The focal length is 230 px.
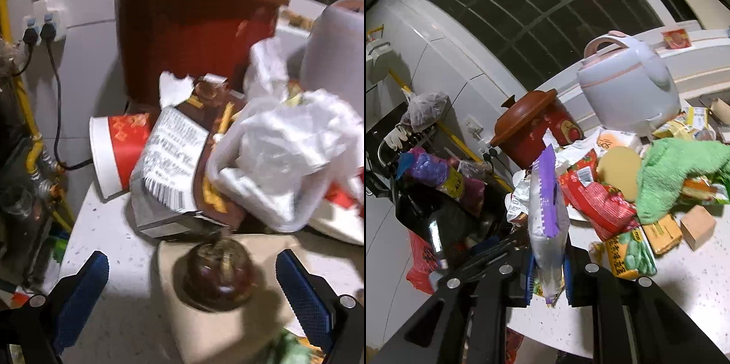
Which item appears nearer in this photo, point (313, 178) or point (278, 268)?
point (278, 268)

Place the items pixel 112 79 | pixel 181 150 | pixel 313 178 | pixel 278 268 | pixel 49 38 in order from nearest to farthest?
pixel 278 268 → pixel 313 178 → pixel 181 150 → pixel 49 38 → pixel 112 79

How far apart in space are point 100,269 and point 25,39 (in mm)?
488

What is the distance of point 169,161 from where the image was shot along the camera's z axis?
0.492 feet

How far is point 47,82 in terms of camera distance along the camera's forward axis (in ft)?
1.49

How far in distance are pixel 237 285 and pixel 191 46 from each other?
210 millimetres

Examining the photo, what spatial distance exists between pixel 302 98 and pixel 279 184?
5.2 centimetres

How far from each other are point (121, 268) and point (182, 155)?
9.6 centimetres

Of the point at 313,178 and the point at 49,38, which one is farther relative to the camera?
the point at 49,38

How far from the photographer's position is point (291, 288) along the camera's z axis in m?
0.09

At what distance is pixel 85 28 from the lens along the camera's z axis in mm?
371

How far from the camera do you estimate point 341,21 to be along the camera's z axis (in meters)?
0.20

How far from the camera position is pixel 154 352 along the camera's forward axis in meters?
0.12

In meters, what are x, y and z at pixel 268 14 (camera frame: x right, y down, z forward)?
(0.090, -0.183, 0.192)

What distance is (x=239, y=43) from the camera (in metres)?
0.20

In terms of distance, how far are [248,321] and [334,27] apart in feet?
1.17

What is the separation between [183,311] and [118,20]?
0.983 ft

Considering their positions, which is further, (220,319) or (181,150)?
(181,150)

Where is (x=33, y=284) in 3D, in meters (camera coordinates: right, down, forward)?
(-0.458, 0.303, 0.556)

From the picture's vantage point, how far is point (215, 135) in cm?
17.7

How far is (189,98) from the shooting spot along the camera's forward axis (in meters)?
0.19

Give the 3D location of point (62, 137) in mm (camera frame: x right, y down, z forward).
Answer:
(-329, -125, 575)

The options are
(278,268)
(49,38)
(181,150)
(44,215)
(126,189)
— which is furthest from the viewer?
(44,215)
